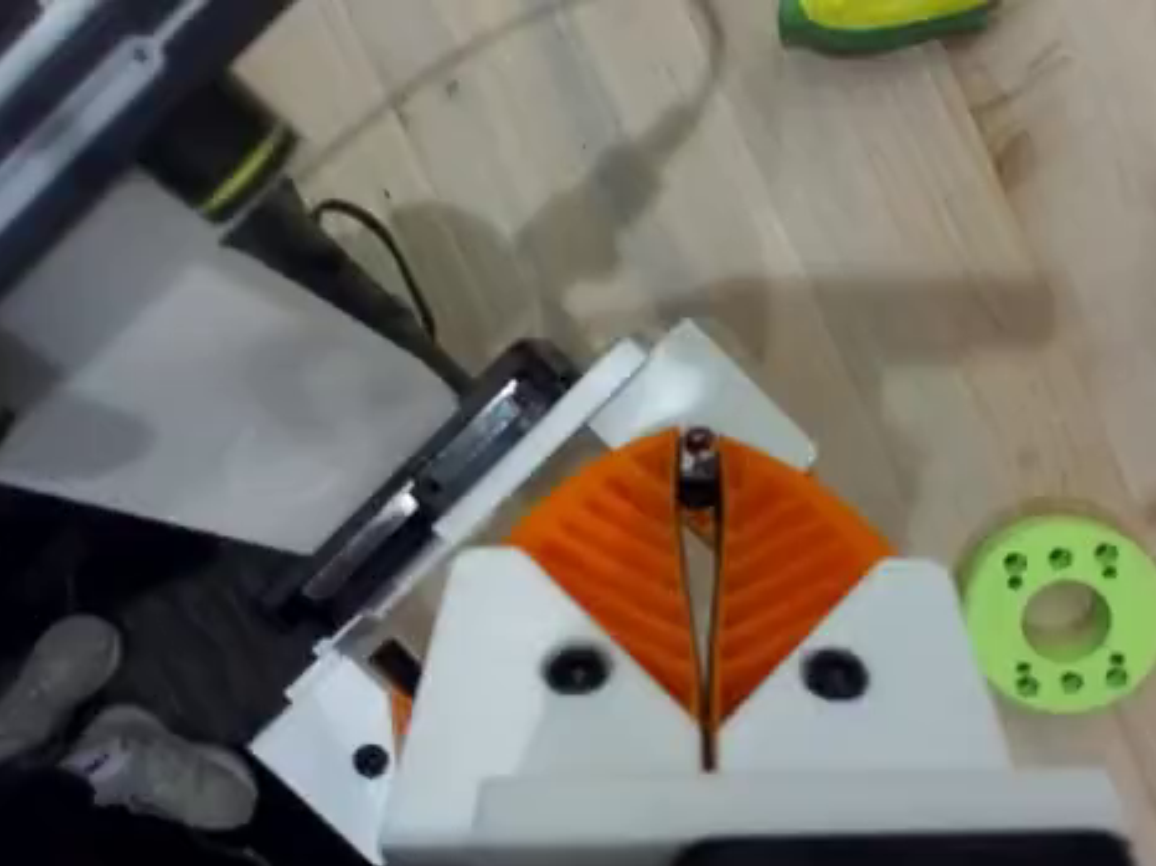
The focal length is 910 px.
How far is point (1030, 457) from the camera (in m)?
0.41
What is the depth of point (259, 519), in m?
0.21
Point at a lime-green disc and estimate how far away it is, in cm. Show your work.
Location: (1058, 562)
Endpoints: (1055, 514), (1079, 711)
Span in the image = sqrt((1079 - 1055)**2 + (711 - 514)**2) = 198 px
Actual span ~ 9.0 cm
Depth = focal length * actual span / span in the image = 910 * 9.0 / 198 = 41.4 cm
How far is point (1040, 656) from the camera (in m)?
0.40
